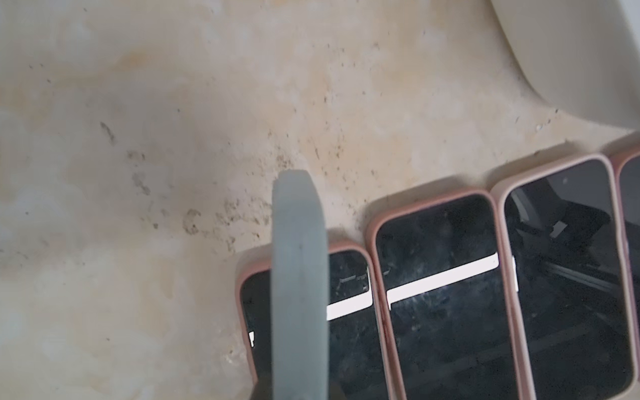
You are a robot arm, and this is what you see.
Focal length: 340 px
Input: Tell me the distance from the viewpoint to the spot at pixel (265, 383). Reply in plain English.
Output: The image puts the spot at pixel (265, 383) at a depth of 76 millimetres.
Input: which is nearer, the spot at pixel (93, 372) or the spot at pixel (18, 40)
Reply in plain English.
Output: Of the spot at pixel (93, 372) and the spot at pixel (18, 40), the one in front from the camera's view is the spot at pixel (18, 40).
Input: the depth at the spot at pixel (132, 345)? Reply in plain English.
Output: The camera sees the spot at pixel (132, 345) at a depth of 164 millimetres.
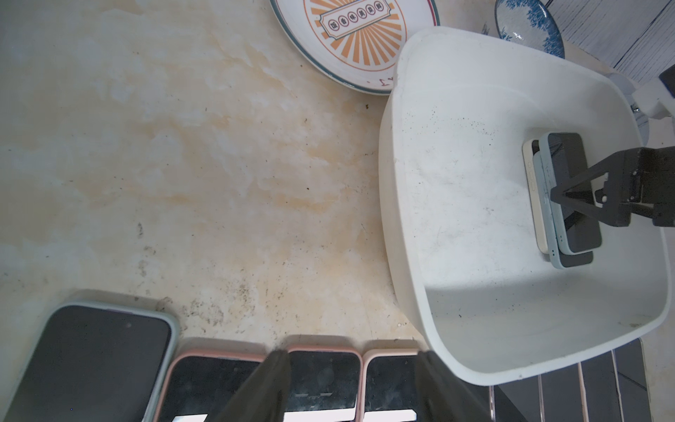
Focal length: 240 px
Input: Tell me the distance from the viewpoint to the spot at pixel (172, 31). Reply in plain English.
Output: The image puts the spot at pixel (172, 31) at a depth of 202 millimetres.
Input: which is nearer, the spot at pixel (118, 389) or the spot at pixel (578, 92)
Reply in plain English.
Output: Of the spot at pixel (118, 389) and the spot at pixel (578, 92), the one in front from the camera's view is the spot at pixel (118, 389).
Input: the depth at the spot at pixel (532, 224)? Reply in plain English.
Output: The camera sees the spot at pixel (532, 224) at a depth of 314 millimetres.
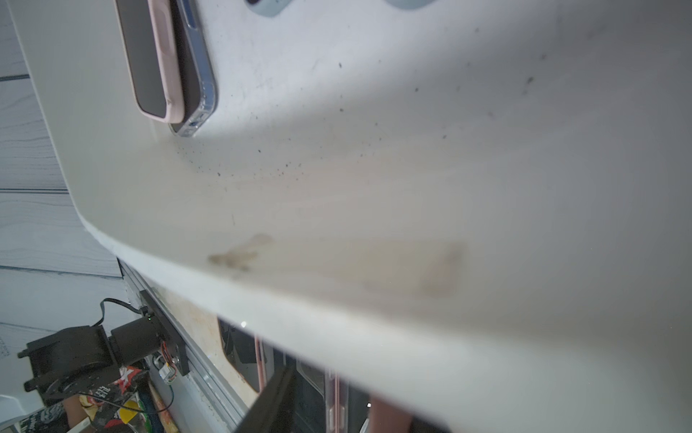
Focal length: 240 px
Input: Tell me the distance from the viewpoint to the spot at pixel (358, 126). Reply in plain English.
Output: The image puts the spot at pixel (358, 126) at a depth of 94 millimetres.
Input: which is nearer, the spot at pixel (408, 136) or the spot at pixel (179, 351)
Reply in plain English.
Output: Of the spot at pixel (408, 136) and the spot at pixel (179, 351), the one in front from the camera's view is the spot at pixel (408, 136).
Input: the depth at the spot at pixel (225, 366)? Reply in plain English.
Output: The camera sees the spot at pixel (225, 366) at a depth of 290 millimetres.
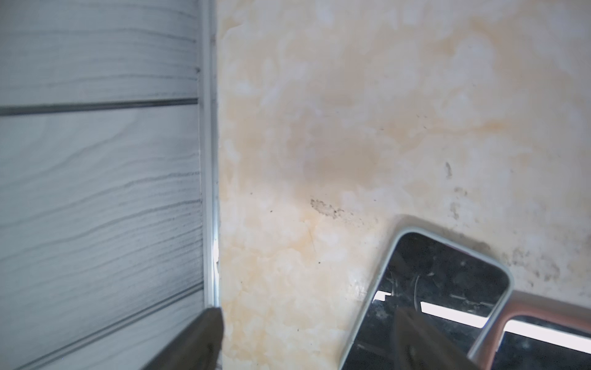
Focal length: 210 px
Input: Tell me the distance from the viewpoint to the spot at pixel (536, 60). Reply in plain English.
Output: The image puts the spot at pixel (536, 60) at a depth of 118 millimetres.
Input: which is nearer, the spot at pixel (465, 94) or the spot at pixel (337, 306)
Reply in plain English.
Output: Of the spot at pixel (465, 94) and the spot at pixel (337, 306), the one in front from the camera's view is the spot at pixel (465, 94).
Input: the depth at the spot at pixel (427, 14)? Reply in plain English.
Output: The camera sees the spot at pixel (427, 14) at a depth of 134 millimetres.
